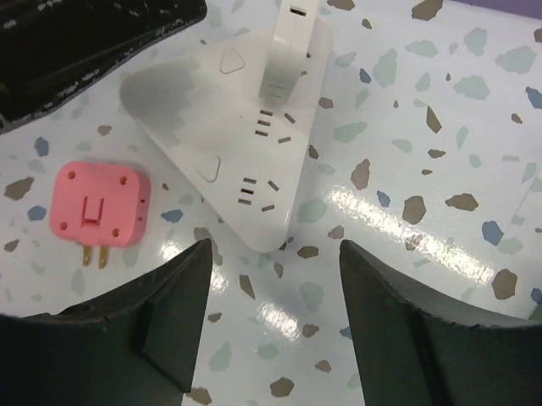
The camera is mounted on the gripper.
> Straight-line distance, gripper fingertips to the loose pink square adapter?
I'd put it at 14.7 cm.
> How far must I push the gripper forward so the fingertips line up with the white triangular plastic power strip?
I'd say 4.8 cm.
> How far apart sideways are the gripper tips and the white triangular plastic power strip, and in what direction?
Roughly 1.7 cm to the left.
